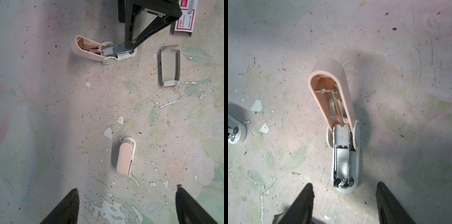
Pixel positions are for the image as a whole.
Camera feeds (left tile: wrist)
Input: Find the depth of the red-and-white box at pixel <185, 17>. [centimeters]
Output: 21.7cm
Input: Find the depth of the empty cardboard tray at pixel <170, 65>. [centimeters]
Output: 23.6cm
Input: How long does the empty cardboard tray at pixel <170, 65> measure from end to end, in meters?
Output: 0.069m
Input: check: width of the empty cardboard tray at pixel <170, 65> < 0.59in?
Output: no
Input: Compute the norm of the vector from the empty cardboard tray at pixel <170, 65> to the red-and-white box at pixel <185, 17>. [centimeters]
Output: 7.3cm
